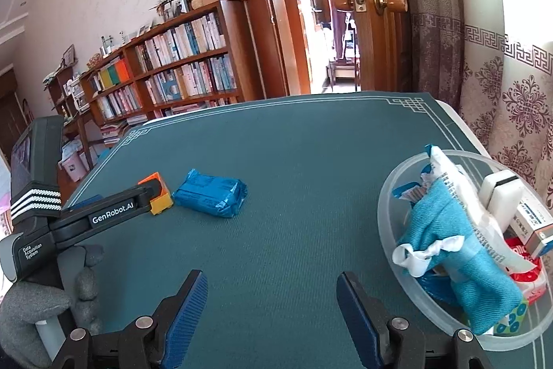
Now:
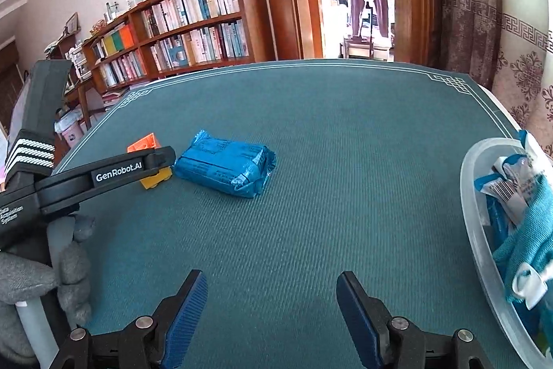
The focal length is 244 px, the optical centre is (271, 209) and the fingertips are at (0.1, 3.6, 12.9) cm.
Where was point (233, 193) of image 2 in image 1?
[217, 214]
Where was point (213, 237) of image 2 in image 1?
[204, 251]
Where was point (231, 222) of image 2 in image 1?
[217, 238]
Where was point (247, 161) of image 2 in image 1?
[226, 191]
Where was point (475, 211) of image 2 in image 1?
[386, 216]
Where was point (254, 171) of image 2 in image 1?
[231, 198]
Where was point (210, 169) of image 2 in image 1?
[200, 198]
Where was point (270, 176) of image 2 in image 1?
[244, 201]
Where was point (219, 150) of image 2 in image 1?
[206, 184]
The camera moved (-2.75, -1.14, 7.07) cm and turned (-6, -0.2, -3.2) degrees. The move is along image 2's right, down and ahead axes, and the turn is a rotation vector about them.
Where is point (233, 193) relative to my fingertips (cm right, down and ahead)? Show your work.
In image 1: (217, 214)
Lens distortion: small
With the camera's turn undone = (217, 214) rotated by (6, 0.2, 3.2) degrees = (218, 185)
Parallax in x = 218 − 233 = -15 px
Pixels from centre = 218 − 271 = -53 px
Depth = (focal length × move right − pixels from centre × move ahead) / parallax = (244 × (-2.75) − (-53) × 7.07) / (-15) = (-671 − (-374.71)) / (-15) = -296.29 / (-15) = 19.8 cm
Right of the camera = (x − centre x) × depth / focal length = (233 − 271) × 19.8 / 244 = -3.1 cm
Down from the camera = (y − centre y) × depth / focal length = (193 − 209) × 19.8 / 244 = -1.3 cm
From the fingertips = (right, down, depth) − fingertips = (-3.1, -1.3, 19.8) − (0.1, 3.6, 12.9) = (-3.2, -4.9, 6.9) cm
Would closing now pinch that exact spot? no
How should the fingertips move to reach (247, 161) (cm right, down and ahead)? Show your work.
In image 1: (226, 191)
Lens distortion: small
With the camera's turn undone = (226, 191) rotated by (6, 0.2, 3.2) degrees = (228, 163)
Parallax in x = 228 − 247 = -19 px
Pixels from centre = 228 − 271 = -43 px
Depth = (focal length × move right − pixels from centre × move ahead) / parallax = (244 × (-2.75) − (-43) × 7.07) / (-19) = (-671 − (-304.01)) / (-19) = -366.99 / (-19) = 19.3 cm
Right of the camera = (x − centre x) × depth / focal length = (247 − 271) × 19.3 / 244 = -1.9 cm
Down from the camera = (y − centre y) × depth / focal length = (161 − 209) × 19.3 / 244 = -3.8 cm
From the fingertips = (right, down, depth) − fingertips = (-1.9, -3.8, 19.3) − (0.1, 3.6, 12.9) = (-2.0, -7.4, 6.4) cm
Would closing now pinch that exact spot? no
